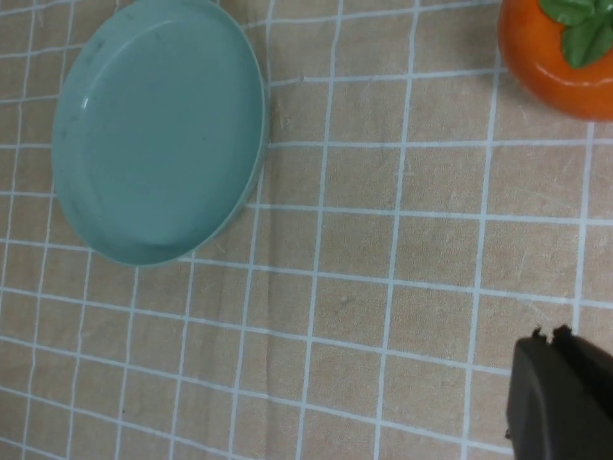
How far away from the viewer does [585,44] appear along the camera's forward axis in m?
0.25

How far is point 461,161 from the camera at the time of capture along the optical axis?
1.071 ft

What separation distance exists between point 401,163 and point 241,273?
0.431ft

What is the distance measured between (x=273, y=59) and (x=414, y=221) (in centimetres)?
15.1

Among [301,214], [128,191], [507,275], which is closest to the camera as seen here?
[507,275]

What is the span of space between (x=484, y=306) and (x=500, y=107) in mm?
110

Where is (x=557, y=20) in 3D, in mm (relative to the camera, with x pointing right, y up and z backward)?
(110, 91, -253)

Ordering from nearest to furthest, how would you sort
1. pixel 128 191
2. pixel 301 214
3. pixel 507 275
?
pixel 507 275 → pixel 301 214 → pixel 128 191

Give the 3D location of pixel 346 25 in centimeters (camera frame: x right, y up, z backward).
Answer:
(2.6, 13.0, -37.2)

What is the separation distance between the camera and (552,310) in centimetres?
29.5

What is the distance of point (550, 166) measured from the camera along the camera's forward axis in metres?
0.30

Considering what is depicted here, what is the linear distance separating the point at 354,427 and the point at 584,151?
200mm

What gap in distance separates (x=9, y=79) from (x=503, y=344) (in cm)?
46.2

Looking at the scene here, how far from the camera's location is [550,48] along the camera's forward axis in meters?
0.26

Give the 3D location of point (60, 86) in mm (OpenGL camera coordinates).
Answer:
(-198, 116, -478)

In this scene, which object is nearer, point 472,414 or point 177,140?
point 472,414

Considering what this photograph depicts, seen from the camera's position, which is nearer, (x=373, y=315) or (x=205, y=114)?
(x=373, y=315)

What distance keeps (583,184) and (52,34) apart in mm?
426

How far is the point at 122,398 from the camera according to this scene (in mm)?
432

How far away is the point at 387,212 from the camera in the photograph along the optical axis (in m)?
0.34

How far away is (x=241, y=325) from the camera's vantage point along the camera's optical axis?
0.39m

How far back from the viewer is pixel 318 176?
370 mm

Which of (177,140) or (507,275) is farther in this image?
(177,140)
